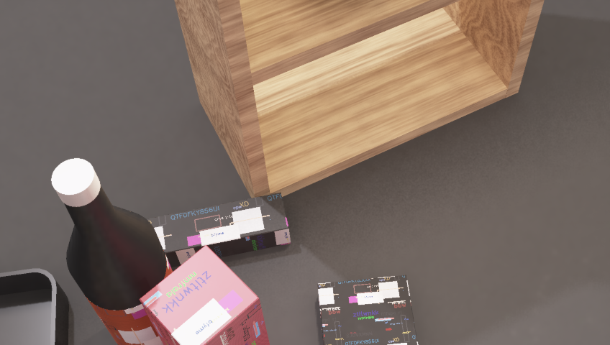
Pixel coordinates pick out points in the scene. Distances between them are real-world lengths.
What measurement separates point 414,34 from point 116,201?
40.9 cm

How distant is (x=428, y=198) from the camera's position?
0.902 m

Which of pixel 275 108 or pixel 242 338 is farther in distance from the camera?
pixel 275 108

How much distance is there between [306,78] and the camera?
97.6 cm

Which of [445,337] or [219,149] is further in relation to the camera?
[219,149]

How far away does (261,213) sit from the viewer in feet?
2.825

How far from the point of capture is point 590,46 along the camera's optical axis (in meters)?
1.006

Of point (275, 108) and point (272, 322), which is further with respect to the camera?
point (275, 108)

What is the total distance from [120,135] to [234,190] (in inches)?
6.26

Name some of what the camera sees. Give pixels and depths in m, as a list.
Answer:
- bottle [111,254]: 0.635 m
- box [224,228]: 0.853 m

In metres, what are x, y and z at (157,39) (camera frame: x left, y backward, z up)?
(0.187, -1.043, 0.169)

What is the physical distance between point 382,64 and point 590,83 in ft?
0.811

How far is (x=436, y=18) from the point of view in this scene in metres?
1.018

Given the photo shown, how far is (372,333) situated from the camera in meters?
0.793

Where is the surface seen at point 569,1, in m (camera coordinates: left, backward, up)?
(-0.336, -1.046, 0.217)

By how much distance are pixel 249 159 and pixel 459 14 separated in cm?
34.4

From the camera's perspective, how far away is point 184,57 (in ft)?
3.363

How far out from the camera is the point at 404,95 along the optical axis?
37.65 inches
